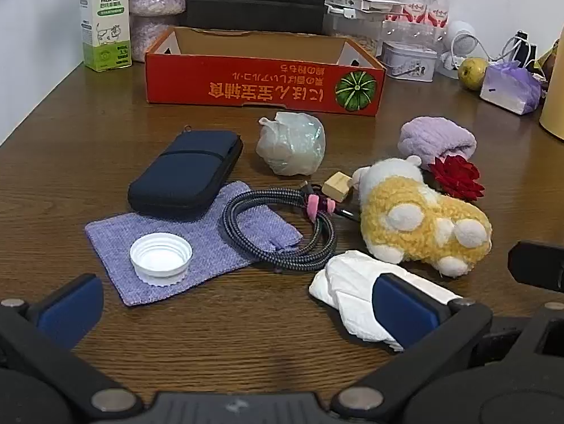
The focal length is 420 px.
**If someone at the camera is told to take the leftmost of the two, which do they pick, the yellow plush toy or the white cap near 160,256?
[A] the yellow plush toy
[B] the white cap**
[B] the white cap

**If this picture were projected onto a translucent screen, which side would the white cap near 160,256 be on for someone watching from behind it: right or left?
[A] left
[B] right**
[B] right

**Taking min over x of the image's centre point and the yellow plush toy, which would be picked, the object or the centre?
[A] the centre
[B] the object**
[A] the centre

